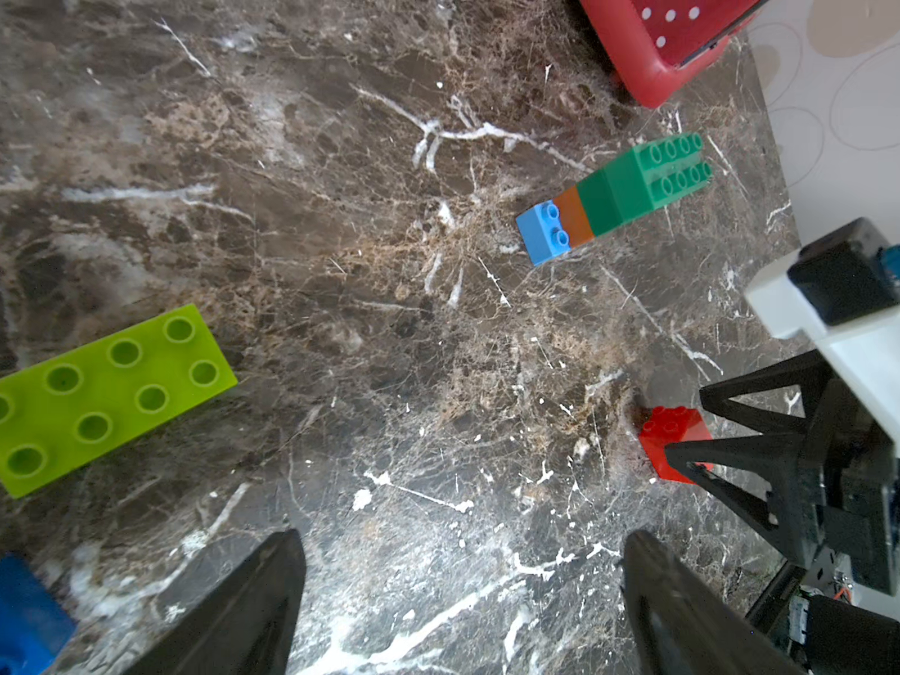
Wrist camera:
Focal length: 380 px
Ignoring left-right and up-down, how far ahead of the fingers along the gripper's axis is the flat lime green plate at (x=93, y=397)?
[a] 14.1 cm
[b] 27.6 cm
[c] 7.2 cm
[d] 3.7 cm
d

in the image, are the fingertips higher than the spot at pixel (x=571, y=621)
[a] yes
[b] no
a

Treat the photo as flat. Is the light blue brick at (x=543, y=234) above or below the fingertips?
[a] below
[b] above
b

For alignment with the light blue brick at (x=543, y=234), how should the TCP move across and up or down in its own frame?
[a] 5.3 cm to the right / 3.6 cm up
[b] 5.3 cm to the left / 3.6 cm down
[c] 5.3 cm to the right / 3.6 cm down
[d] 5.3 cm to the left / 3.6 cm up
a

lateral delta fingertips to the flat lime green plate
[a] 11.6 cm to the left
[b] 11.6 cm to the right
a

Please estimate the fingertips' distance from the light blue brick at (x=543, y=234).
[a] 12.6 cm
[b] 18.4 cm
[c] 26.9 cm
b

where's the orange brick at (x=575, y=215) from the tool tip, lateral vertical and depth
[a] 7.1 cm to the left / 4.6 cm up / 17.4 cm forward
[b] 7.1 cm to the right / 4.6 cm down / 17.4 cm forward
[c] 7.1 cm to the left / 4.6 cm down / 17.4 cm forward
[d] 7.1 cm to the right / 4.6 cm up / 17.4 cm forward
d

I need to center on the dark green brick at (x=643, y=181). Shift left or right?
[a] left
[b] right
b

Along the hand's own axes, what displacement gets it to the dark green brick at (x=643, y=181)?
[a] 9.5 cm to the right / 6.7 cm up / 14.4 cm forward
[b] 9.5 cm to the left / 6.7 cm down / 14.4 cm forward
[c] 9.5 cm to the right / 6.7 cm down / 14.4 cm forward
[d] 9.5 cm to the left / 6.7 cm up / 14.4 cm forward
a

